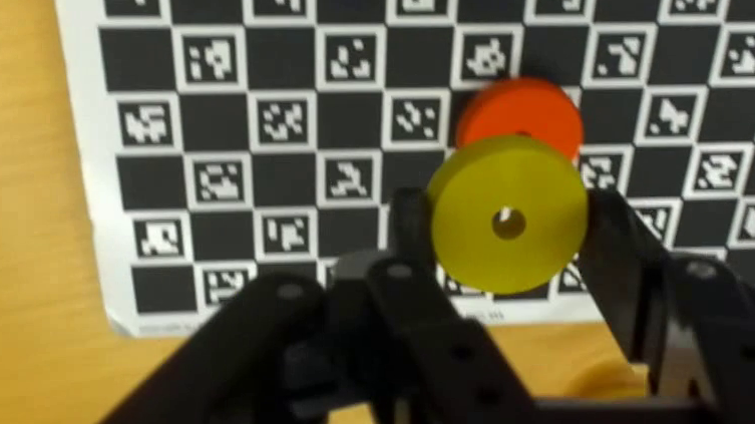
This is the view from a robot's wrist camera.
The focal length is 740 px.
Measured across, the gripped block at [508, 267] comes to 3.6 cm.
